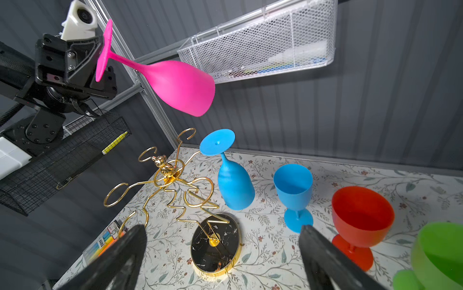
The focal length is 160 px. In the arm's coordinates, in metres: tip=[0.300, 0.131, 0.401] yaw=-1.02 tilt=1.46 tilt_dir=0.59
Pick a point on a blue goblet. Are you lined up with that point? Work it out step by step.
Blue goblet: pixel (293, 180)
Going straight down, the gripper lands: below the picture
Error right in the picture: about 0.111 m
Error up in the picture: about 0.242 m
Picture right, in the arm's axes = (cos(yaw), sin(yaw)) = (cos(-1.02), sin(-1.02)) = (0.523, -0.852)
Picture up, in the arm's axes = (-sin(yaw), cos(yaw)) = (0.852, 0.523)
Move = error right * picture right + error up * picture up = 0.111 * (0.523, -0.852) + 0.242 * (0.852, 0.523) = (0.264, 0.032) m
New position = tip + move = (0.300, 0.131) + (0.264, 0.032) = (0.564, 0.163) m
Distance to move = sqrt(0.264^2 + 0.032^2) = 0.266 m
Lined up (within 0.02 m)? 0.266 >= 0.02, so no
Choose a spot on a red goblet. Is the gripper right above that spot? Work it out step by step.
Red goblet: pixel (364, 214)
Going straight down, the gripper lands: below the picture
Error right in the picture: about 0.209 m
Error up in the picture: about 0.137 m
Picture right, in the arm's axes = (cos(yaw), sin(yaw)) = (cos(-1.02), sin(-1.02)) = (0.523, -0.852)
Picture up, in the arm's axes = (-sin(yaw), cos(yaw)) = (0.852, 0.523)
Move = error right * picture right + error up * picture up = 0.209 * (0.523, -0.852) + 0.137 * (0.852, 0.523) = (0.226, -0.106) m
New position = tip + move = (0.300, 0.131) + (0.226, -0.106) = (0.526, 0.025) m
Distance to move = sqrt(0.226^2 + (-0.106)^2) = 0.250 m
Lined up (within 0.02 m)? 0.250 >= 0.02, so no
